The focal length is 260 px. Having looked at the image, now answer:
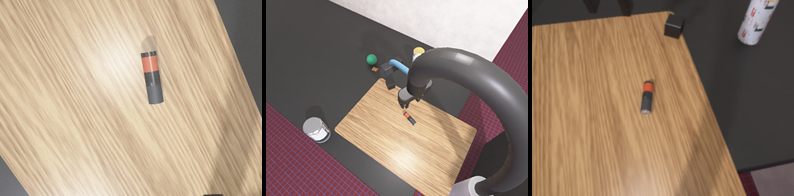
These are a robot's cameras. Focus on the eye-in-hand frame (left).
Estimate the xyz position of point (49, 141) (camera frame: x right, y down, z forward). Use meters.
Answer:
(-0.112, 0.060, 0.358)

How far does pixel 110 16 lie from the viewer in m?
0.340

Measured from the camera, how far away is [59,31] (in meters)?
0.337

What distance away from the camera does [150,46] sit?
13.84 inches

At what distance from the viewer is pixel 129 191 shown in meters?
0.382

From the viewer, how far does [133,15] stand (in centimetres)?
34.3

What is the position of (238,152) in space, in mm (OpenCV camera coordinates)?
(168, 86, 390)

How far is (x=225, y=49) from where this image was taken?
0.362 metres

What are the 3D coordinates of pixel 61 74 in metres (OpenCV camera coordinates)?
(-0.091, -0.031, 0.346)

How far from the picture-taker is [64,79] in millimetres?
347

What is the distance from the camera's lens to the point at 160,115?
36.8 cm

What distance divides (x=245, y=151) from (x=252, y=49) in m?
0.159

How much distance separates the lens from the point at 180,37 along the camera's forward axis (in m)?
0.353

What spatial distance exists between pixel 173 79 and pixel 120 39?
0.093 metres
